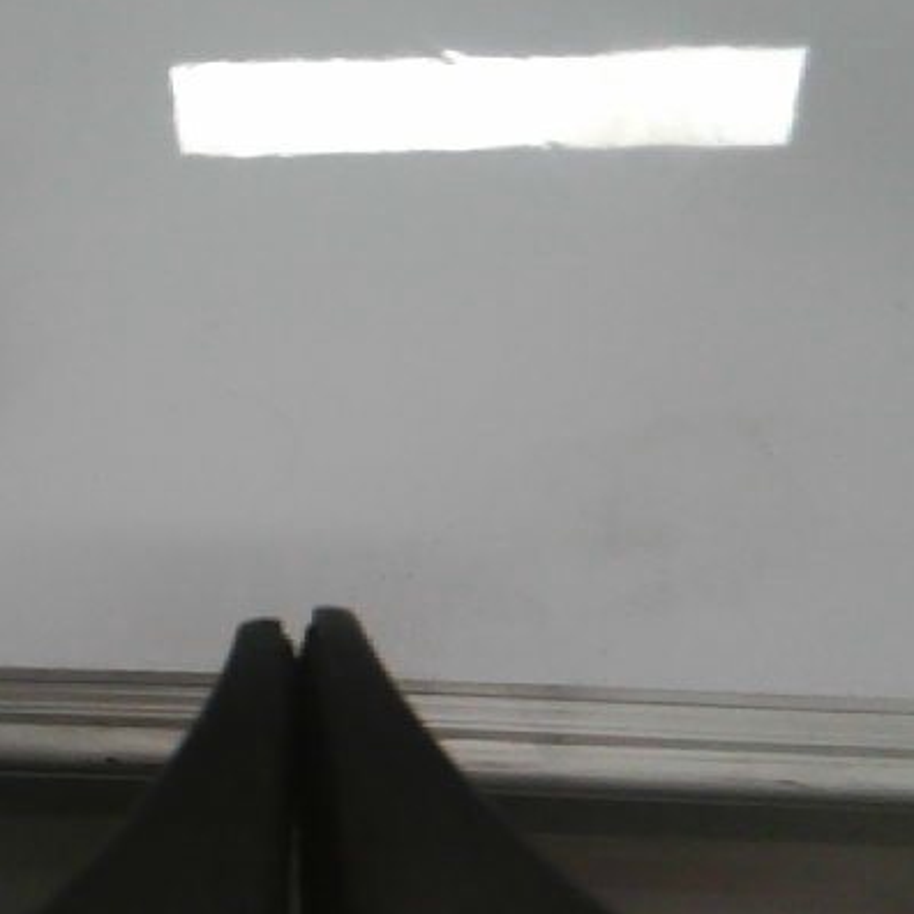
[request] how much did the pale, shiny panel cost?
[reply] can't tell from a photo
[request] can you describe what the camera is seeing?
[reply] a smooth pale grey surface fills most of the view, with a bright white strip of glare near the top and some faint smudges. a ridged light-coloured edge runs across below it, with a darker area underneath. two dark gripper fingers poke up from the bottom, close together.
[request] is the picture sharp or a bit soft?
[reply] a bit soft and grainy
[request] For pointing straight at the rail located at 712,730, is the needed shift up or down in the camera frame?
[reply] Down.
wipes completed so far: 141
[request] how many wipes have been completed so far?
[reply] 141 wipes
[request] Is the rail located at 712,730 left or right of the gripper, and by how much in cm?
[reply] Right: 8.4 centimeters.
